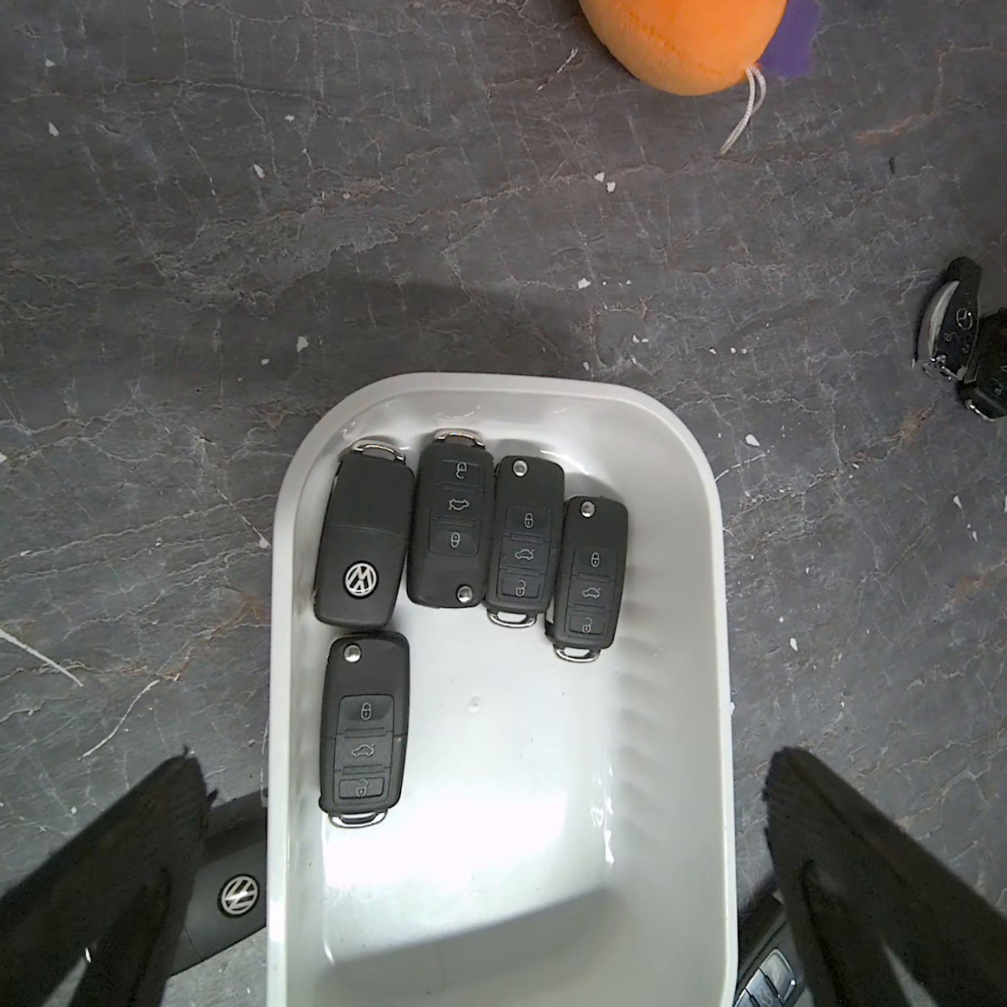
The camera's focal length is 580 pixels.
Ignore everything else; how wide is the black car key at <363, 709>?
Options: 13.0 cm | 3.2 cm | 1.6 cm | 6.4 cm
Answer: 3.2 cm
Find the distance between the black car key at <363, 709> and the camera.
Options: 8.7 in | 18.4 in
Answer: 8.7 in
